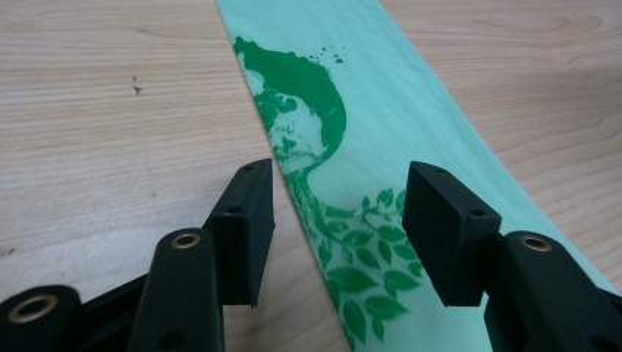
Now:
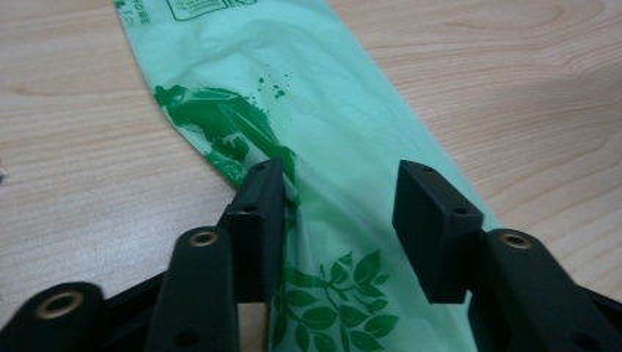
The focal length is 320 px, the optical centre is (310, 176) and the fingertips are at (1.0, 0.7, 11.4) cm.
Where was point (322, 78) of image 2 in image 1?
[372, 52]
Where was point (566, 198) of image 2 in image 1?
[571, 156]
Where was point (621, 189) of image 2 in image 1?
[615, 155]
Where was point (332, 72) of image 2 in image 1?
[380, 48]
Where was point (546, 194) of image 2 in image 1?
[555, 151]
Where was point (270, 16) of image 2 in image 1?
[332, 1]
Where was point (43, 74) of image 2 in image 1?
[159, 20]
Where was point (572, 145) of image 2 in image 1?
[575, 120]
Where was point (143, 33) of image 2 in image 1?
out of view
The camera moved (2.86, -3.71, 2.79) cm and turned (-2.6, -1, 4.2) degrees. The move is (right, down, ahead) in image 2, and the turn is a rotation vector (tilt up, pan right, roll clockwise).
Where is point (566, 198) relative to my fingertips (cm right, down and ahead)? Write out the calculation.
Match in image 1: (571, 156)
Lens distortion: small
With the camera's turn undone = (571, 156) rotated by (2.6, 1, -4.2) degrees = (579, 121)
Parallax in y = 121 - 198 = -77 px
Pixels from centre = 121 - 176 = -55 px
Depth = (focal length * move down - pixels from centre * move ahead) / parallax = (320 * (-3.71) - (-55) * 2.79) / (-77) = (-1187.2 - (-153.45)) / (-77) = -1033.75 / (-77) = 13.4 cm
Right of the camera = (x - centre x) * depth / focal length = (566 - 310) * 13.4 / 320 = 10.7 cm
Down from the camera = (y - centre y) * depth / focal length = (198 - 176) * 13.4 / 320 = 0.9 cm
Offset = (right, down, depth) - fingertips = (10.7, 0.9, 13.4) - (1.0, 0.7, 11.4) = (9.7, 0.2, 2.0) cm
If I closed now, would that point be between the fingertips? no
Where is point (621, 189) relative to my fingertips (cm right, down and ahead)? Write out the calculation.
Match in image 1: (615, 155)
Lens distortion: small
With the camera's turn undone = (615, 155) rotated by (2.6, 1, -4.2) degrees = (625, 117)
Parallax in y = 117 - 189 = -72 px
Pixels from centre = 117 - 176 = -59 px
Depth = (focal length * move down - pixels from centre * move ahead) / parallax = (320 * (-3.71) - (-59) * 2.79) / (-72) = (-1187.2 - (-164.61)) / (-72) = -1022.59 / (-72) = 14.2 cm
Right of the camera = (x - centre x) * depth / focal length = (621 - 310) * 14.2 / 320 = 13.8 cm
Down from the camera = (y - centre y) * depth / focal length = (189 - 176) * 14.2 / 320 = 0.6 cm
Offset = (right, down, depth) - fingertips = (13.8, 0.6, 14.2) - (1.0, 0.7, 11.4) = (12.8, -0.1, 2.8) cm
If I closed now, would that point be between the fingertips? no
